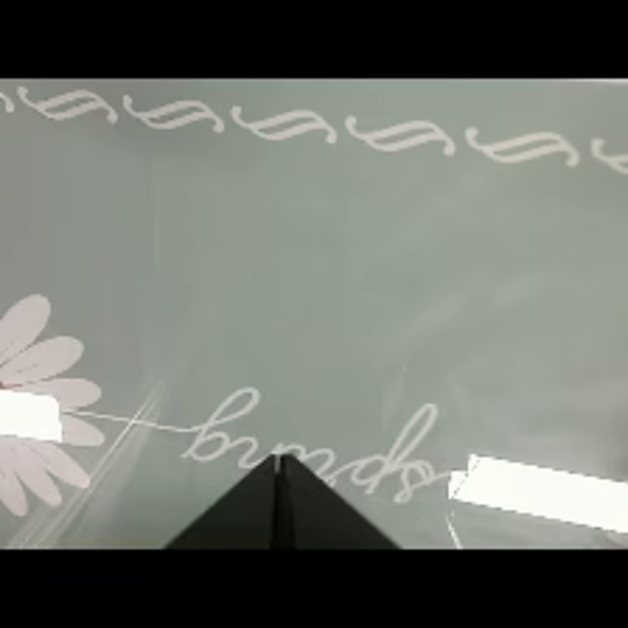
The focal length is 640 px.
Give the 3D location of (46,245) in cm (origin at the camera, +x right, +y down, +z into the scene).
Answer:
(-8.8, -4.0, 24.9)

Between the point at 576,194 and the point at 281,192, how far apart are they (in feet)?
0.316

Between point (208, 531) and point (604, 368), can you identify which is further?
point (604, 368)

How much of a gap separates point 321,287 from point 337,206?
31 millimetres

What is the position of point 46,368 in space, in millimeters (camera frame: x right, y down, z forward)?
(-96, 8, 274)

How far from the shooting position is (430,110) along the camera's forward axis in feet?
0.672

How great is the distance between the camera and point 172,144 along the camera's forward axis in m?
0.224

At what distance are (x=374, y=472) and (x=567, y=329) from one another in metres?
0.095

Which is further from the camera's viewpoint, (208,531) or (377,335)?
(377,335)

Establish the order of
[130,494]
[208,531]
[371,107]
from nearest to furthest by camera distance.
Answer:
[208,531], [371,107], [130,494]

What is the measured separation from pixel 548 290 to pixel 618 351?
34 millimetres

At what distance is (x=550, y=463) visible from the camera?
0.828ft

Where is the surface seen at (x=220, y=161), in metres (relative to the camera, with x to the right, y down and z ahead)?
(-0.018, -0.065, 0.223)

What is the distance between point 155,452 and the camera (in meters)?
0.283

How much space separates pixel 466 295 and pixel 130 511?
18.1cm

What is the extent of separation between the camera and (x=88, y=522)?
310mm

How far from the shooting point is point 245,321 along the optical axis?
248 mm

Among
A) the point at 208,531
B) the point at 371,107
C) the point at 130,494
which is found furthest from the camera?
the point at 130,494

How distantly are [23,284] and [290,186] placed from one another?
0.379ft

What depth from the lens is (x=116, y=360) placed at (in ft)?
0.872

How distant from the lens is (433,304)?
0.763ft

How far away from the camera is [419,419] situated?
0.254m
